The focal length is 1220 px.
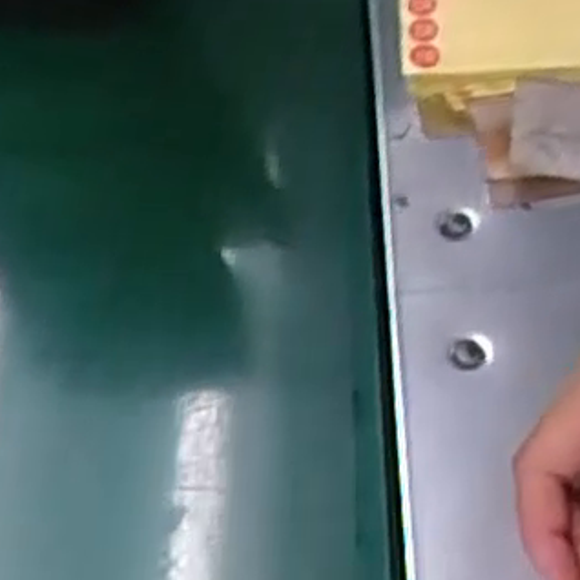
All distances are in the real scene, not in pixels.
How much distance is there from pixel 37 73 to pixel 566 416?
434 mm

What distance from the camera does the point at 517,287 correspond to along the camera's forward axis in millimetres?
484

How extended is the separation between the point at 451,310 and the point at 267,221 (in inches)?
19.97

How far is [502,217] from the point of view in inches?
19.92

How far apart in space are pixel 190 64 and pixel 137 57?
0.053 meters

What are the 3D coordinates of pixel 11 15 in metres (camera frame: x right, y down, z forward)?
(-0.145, -0.144, 0.651)

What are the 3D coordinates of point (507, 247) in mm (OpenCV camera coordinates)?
(90, -18, 500)

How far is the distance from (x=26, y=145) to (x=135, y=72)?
0.266 feet

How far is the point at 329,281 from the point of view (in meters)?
1.044

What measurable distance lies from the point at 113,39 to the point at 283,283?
0.346 metres

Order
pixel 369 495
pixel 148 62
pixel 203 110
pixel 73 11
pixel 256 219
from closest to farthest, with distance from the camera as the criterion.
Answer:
pixel 369 495 → pixel 73 11 → pixel 148 62 → pixel 203 110 → pixel 256 219

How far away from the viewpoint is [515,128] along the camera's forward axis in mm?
511

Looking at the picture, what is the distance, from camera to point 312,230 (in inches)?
39.62

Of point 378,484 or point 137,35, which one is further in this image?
point 137,35

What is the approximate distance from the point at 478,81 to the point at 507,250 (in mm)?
79

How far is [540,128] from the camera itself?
0.506 metres

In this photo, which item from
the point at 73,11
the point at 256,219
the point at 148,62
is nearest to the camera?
the point at 73,11

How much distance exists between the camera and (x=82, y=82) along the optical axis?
0.741 m

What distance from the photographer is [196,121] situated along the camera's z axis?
0.856 metres

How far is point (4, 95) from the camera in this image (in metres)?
0.713

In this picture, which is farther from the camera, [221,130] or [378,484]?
[221,130]

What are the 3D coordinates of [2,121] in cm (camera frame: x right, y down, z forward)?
(-17.0, -10.0, 73.4)

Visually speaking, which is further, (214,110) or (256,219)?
(256,219)
